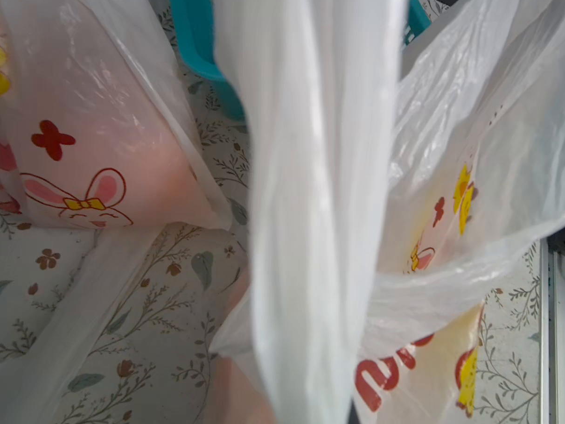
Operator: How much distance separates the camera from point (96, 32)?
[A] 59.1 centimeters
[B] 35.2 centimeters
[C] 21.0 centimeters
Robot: C
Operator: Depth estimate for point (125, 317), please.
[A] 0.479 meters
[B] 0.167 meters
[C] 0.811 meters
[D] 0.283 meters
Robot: D
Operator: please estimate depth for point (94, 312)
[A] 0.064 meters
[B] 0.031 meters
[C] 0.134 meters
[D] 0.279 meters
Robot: D
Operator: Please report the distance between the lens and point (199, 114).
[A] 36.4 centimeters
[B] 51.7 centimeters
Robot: A
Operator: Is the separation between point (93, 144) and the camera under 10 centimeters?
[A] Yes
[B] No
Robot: B
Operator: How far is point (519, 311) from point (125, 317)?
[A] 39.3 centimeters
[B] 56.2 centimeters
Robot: A
